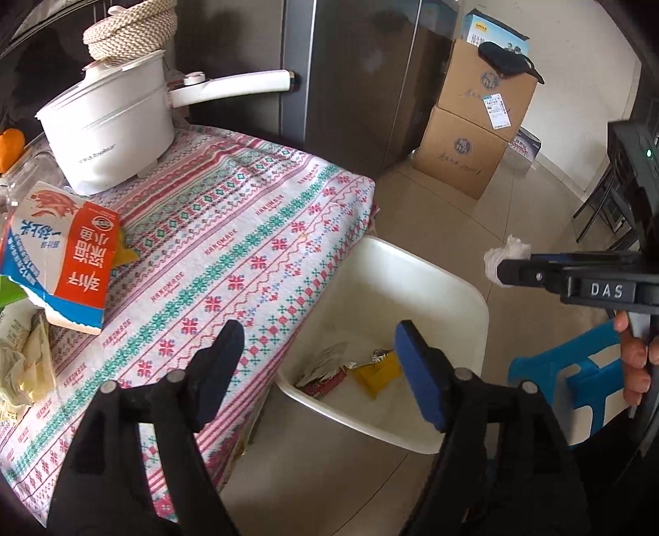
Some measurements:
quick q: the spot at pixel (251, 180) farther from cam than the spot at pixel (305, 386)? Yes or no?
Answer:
no
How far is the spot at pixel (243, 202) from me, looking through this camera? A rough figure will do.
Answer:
277 mm
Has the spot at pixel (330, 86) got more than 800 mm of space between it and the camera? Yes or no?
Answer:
no
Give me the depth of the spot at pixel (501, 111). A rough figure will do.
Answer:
616 mm
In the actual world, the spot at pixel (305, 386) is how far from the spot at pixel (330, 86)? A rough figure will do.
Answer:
548 mm
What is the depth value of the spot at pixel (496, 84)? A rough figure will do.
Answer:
553 mm
